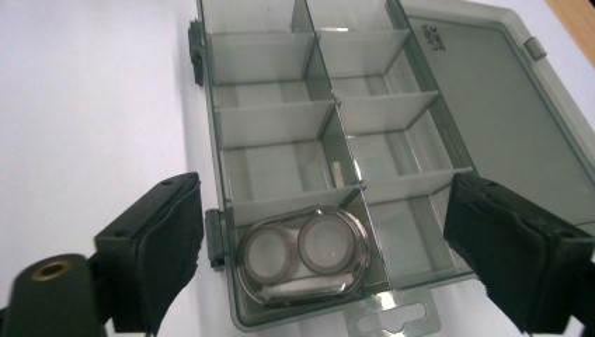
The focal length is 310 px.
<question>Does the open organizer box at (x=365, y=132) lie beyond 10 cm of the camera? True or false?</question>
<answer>true</answer>
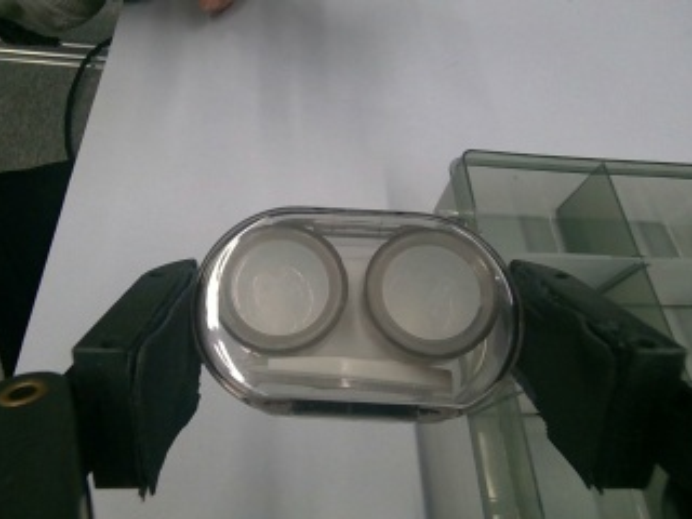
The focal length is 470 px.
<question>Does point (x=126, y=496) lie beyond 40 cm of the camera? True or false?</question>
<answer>false</answer>
